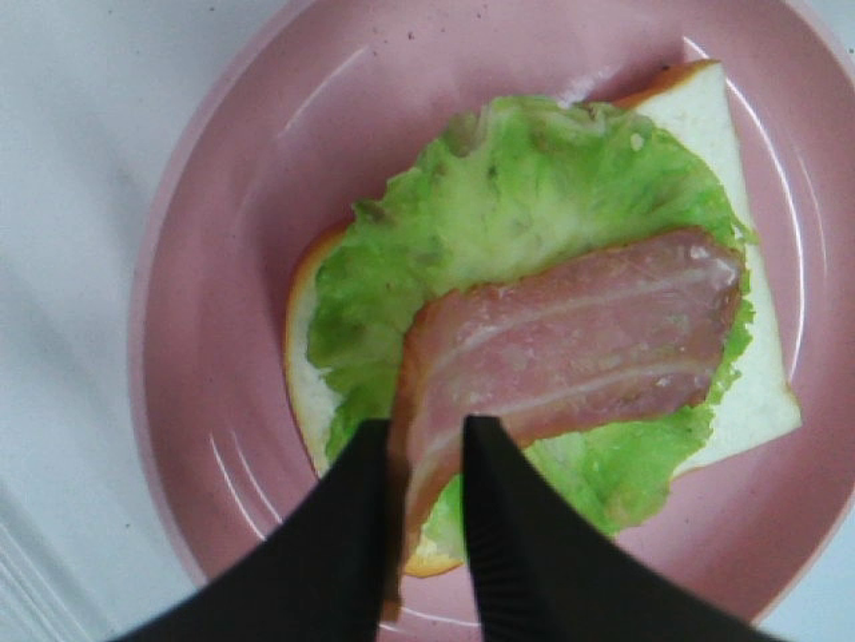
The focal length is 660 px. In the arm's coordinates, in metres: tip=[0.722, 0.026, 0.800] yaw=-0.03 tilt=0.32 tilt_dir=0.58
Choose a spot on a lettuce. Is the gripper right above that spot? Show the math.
Lettuce: pixel (529, 183)
Going straight down, the gripper lands at: (424, 465)
Offset right in the picture ≈ 0.034 m
Offset up in the picture ≈ 0.051 m
Picture right, in the arm's axes = (cos(yaw), sin(yaw)) = (cos(-0.03), sin(-0.03)) = (1.000, -0.030)
Picture up, in the arm's axes = (-sin(yaw), cos(yaw)) = (0.030, 1.000)
Move = offset right * picture right + offset up * picture up = 0.034 * (1.000, -0.030) + 0.051 * (0.030, 1.000) = (0.036, 0.050) m
New position = tip + move = (0.722, 0.026) + (0.036, 0.050) = (0.758, 0.076) m
Length of the move = sqrt(0.036^2 + 0.050^2) = 0.062 m
Lined up (within 0.02 m)? 0.062 >= 0.02, so no
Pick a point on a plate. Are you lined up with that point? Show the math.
Plate: pixel (330, 100)
Going straight down, the gripper lands at: (424, 465)
Offset right in the picture ≈ -0.008 m
Offset up in the picture ≈ 0.069 m
Picture right, in the arm's axes = (cos(yaw), sin(yaw)) = (cos(-0.03), sin(-0.03)) = (1.000, -0.030)
Picture up, in the arm's axes = (-sin(yaw), cos(yaw)) = (0.030, 1.000)
Move = offset right * picture right + offset up * picture up = -0.008 * (1.000, -0.030) + 0.069 * (0.030, 1.000) = (-0.006, 0.069) m
New position = tip + move = (0.722, 0.026) + (-0.006, 0.069) = (0.716, 0.095) m
Length of the move = sqrt((-0.006)^2 + 0.069^2) = 0.069 m
Lined up (within 0.02 m)? 0.069 >= 0.02, so no
